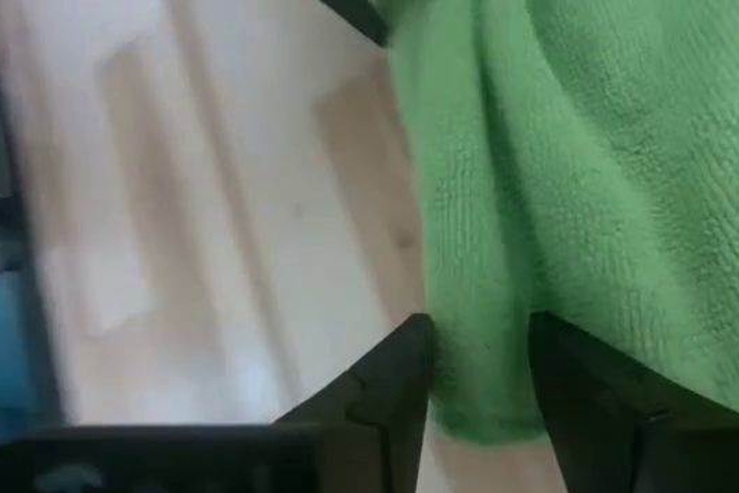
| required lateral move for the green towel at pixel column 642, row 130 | Right |
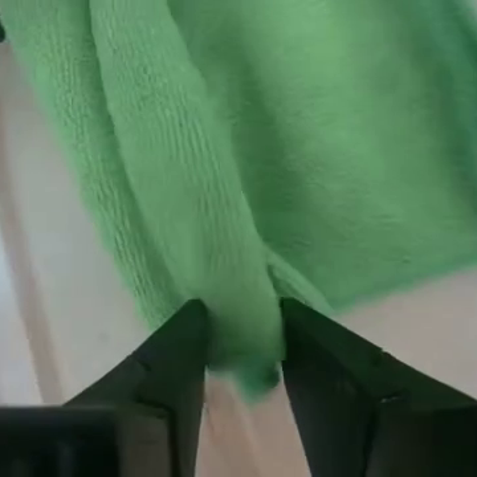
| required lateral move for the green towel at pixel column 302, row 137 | Right |
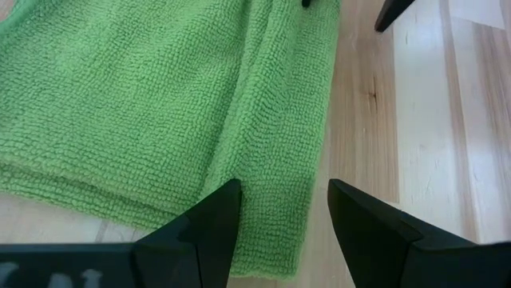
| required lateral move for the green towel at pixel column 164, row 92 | Left |
